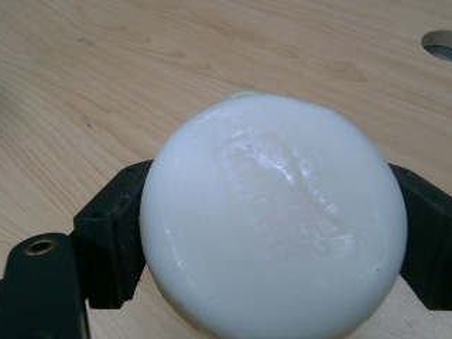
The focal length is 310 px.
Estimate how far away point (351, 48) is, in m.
0.297
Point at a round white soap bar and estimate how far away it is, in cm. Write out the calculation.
Location: (273, 226)
Opposite edges: (140, 216), (404, 216)
Apparent size = 404 − 140 = 264 px
Real size ≈ 6.2 cm
Distance from the camera = focal length × real size ÷ apparent size = 310 × 6.2 ÷ 264 = 7.3 cm
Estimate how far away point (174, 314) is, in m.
0.176
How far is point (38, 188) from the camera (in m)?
0.230
